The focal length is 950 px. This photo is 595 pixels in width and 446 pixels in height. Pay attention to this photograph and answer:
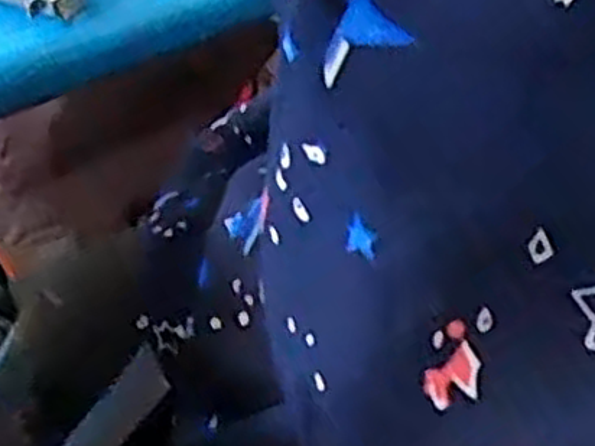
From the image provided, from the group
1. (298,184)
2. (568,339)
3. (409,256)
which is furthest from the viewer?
(298,184)

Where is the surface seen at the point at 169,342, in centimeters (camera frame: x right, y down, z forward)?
(-4.9, 4.6, 36.7)

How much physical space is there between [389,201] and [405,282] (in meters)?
0.016

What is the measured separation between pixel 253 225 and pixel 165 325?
5.5 centimetres

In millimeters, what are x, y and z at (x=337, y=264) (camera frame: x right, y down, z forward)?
(8, 8, 196)

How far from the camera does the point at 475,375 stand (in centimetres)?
16.1

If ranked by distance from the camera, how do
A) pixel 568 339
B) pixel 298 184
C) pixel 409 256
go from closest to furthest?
pixel 568 339 < pixel 409 256 < pixel 298 184

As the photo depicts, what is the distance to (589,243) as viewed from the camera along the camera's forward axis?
0.151 metres

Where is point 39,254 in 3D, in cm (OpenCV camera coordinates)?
(-26.4, 3.3, 95.4)

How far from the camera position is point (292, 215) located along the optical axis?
0.677ft

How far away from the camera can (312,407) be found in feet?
0.671

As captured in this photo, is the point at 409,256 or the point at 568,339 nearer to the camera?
the point at 568,339

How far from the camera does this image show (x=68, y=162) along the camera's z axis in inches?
40.27

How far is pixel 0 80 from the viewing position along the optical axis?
558 millimetres

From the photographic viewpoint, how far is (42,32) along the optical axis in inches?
22.63

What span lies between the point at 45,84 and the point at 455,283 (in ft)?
1.465

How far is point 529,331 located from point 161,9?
0.501 meters

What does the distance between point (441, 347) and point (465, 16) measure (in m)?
0.057

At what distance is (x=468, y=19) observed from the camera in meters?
0.166

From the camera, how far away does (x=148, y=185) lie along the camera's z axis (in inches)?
37.28

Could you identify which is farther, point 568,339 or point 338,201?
point 338,201

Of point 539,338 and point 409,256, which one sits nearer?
point 539,338
